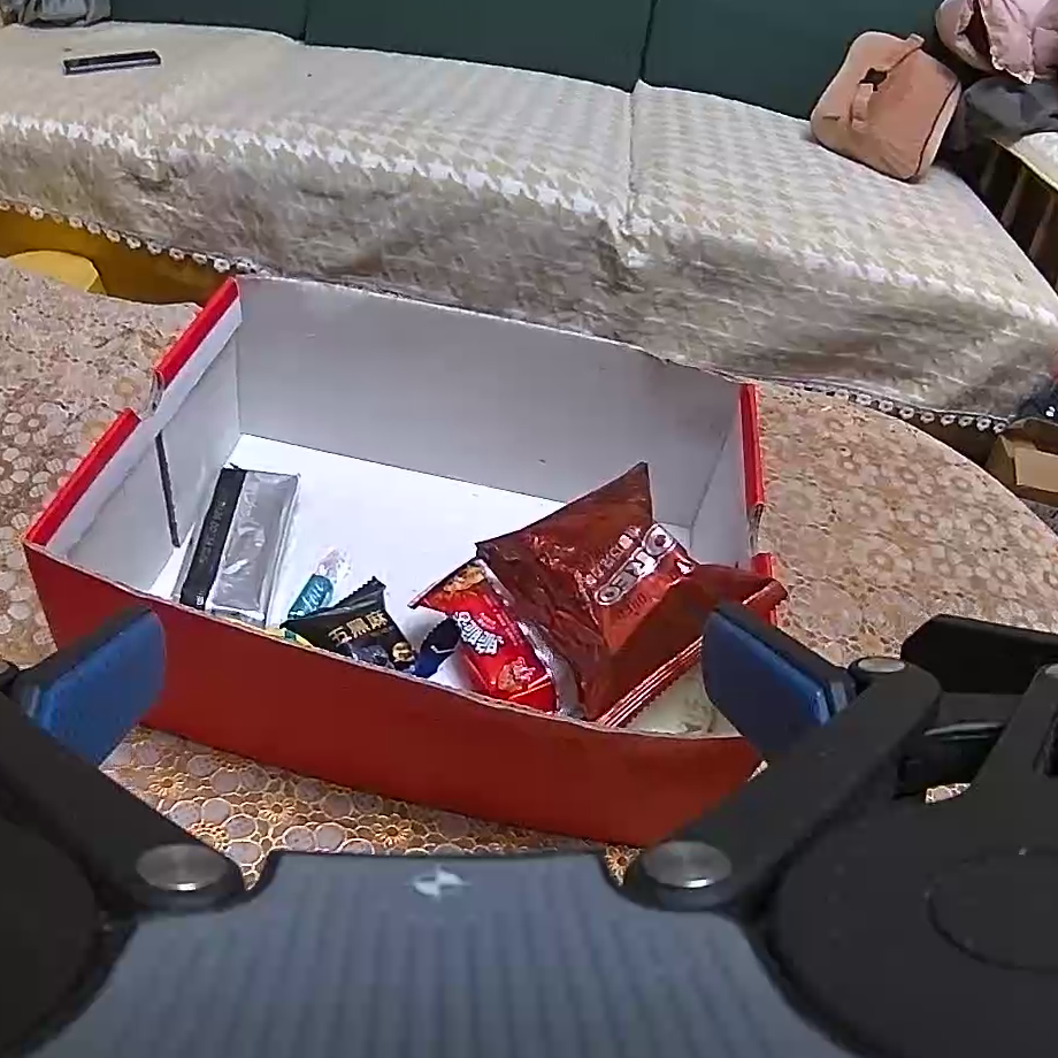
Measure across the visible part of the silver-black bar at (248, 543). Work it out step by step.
Actual span ~ 4.3 cm
Endpoints: (200, 531), (283, 553)
Apparent span = sqrt((283 - 200)**2 + (553 - 531)**2) = 86 px
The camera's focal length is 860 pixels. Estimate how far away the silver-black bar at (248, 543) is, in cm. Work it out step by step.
Distance from the camera = focal length * actual span / apparent span = 860 * 4.3 / 86 = 43.0 cm
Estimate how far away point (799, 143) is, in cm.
127.4
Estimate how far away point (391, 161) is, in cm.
103.0
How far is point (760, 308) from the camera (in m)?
1.011
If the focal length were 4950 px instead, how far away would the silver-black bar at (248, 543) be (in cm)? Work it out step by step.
Distance from the camera = focal length * actual span / apparent span = 4950 * 4.3 / 86 = 247.5 cm
